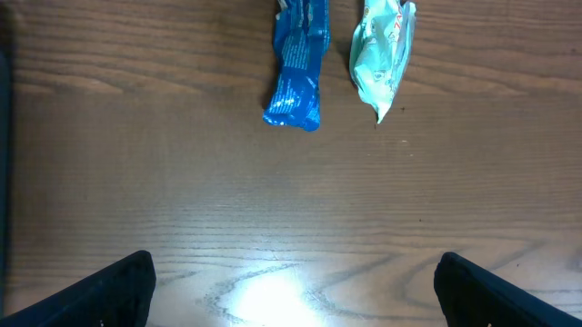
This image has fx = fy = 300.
To bring the tool in line with the mint-green packet at pixel [385, 30], nudge it right.
I can touch the blue packet at pixel [302, 39] with my fingertips by moving 8mm right, 56mm up and 230mm forward.
